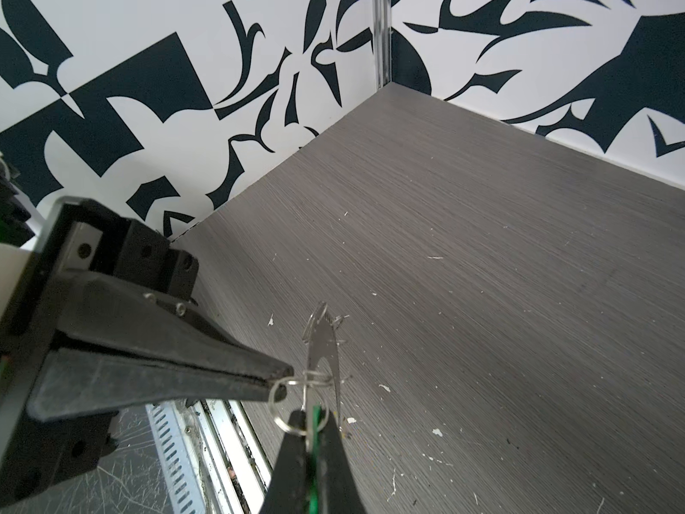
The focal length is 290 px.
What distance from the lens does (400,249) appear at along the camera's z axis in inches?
20.27

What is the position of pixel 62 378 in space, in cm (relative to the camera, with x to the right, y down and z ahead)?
(-9.0, 3.6, 8.2)

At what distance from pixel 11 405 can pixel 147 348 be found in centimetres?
4.3

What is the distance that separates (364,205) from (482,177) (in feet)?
0.74

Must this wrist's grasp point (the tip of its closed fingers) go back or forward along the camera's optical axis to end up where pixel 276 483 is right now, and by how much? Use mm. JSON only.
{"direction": "back", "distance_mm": 32}

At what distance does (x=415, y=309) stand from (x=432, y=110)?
492mm

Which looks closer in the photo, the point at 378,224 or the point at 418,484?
the point at 418,484

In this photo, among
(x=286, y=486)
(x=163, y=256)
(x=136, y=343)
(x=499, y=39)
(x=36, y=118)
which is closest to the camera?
(x=286, y=486)

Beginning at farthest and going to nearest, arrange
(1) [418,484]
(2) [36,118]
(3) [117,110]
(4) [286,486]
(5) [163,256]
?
1. (3) [117,110]
2. (2) [36,118]
3. (1) [418,484]
4. (5) [163,256]
5. (4) [286,486]

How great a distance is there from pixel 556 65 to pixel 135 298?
0.72m

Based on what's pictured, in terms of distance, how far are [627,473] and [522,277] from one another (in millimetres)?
222

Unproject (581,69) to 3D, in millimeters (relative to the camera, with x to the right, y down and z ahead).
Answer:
(396, -296, 536)

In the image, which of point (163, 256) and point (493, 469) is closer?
point (163, 256)

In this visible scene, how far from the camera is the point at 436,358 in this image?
41.1 centimetres

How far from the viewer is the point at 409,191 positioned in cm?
58.7

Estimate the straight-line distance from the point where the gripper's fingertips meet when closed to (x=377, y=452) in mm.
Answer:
323

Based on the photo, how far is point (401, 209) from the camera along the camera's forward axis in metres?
0.56

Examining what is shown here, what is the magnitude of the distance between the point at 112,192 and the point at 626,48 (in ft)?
2.99

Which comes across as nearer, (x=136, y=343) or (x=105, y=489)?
(x=136, y=343)

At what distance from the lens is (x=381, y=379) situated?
0.41 metres

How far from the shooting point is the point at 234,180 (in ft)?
2.36

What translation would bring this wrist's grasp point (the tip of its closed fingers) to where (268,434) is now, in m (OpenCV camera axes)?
(-0.091, 0.176, 0.290)

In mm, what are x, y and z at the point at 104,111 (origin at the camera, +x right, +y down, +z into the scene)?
(-426, -245, 470)

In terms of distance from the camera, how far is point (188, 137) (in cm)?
59.3

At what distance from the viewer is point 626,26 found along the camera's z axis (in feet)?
1.56

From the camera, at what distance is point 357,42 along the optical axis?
0.75 meters

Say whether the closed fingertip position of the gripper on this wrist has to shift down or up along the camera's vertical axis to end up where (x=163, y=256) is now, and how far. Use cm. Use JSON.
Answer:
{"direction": "up", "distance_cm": 5.2}
